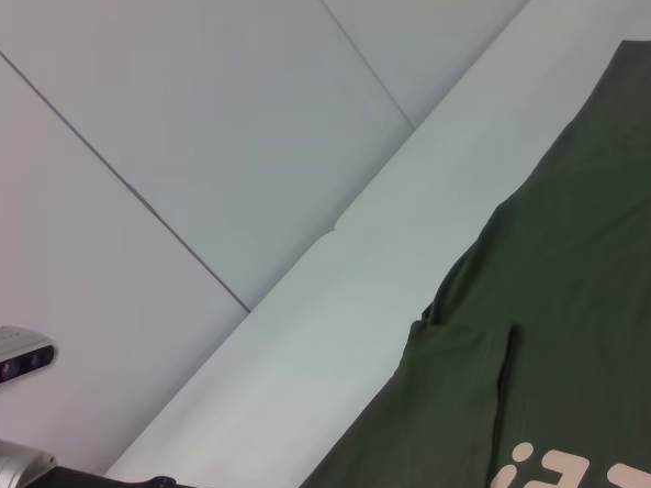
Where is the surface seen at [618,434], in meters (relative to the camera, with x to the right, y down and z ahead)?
(0.155, 0.101, 0.353)

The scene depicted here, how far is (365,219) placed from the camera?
0.88 meters

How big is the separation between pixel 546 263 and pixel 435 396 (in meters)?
0.14

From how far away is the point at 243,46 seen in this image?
2.948 feet

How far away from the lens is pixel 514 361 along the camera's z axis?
44.9cm

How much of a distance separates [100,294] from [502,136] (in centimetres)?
51.8

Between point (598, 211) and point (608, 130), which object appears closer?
point (598, 211)

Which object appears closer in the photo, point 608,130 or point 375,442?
point 375,442

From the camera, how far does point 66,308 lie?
2.639 ft

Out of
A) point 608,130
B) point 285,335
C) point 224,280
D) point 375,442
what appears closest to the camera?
point 375,442

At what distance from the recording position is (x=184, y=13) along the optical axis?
0.86m

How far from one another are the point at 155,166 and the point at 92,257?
0.449 ft

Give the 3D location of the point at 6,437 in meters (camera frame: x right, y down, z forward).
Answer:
(-0.365, 0.222, 0.772)

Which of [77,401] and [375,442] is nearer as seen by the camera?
[375,442]

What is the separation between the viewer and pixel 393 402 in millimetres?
499

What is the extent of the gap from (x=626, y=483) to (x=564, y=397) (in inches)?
2.87

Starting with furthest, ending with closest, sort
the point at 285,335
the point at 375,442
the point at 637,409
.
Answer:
the point at 285,335
the point at 375,442
the point at 637,409

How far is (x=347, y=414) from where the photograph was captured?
552 millimetres

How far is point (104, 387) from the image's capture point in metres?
0.83

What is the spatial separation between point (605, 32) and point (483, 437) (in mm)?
583

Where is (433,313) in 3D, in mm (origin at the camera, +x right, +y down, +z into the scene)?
(90, 58, 554)

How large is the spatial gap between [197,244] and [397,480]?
1.686ft

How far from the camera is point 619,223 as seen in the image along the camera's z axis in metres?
0.49
